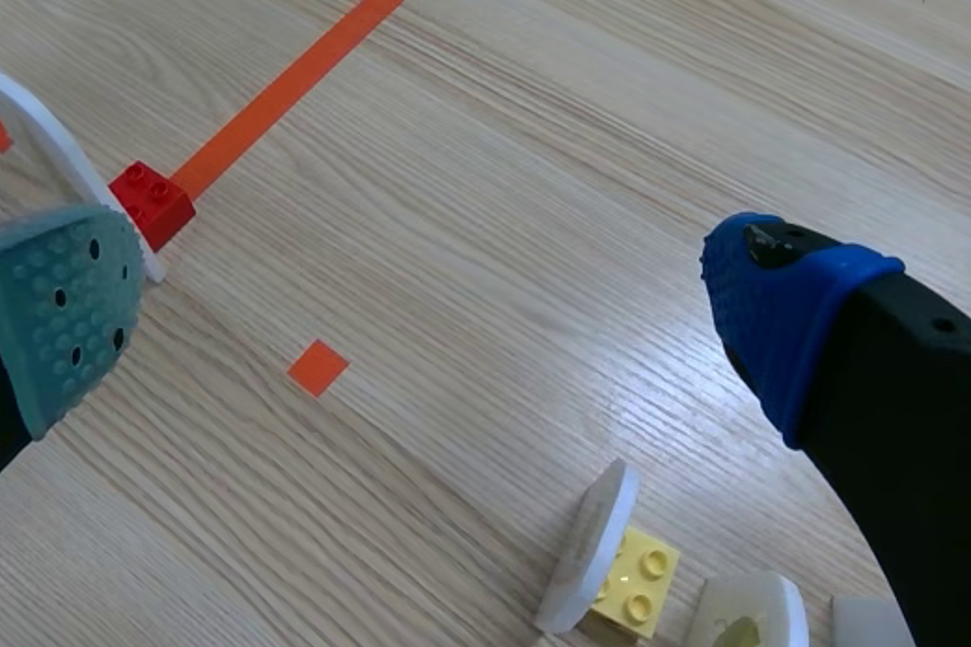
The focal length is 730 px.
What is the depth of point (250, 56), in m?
0.402
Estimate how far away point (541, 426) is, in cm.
30.8
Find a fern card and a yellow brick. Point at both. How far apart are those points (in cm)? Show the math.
Fern card: at (60, 159), depth ≈ 26.8 cm
Yellow brick: at (638, 584), depth ≈ 26.2 cm
Gap across the image ≈ 26.3 cm
Depth gap = 26.8 − 26.2 = 0.6 cm
Straight-line distance = √(gap across the image² + depth gap²) = √(26.3² + 0.6²) = 26.3 cm
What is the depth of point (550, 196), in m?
0.361
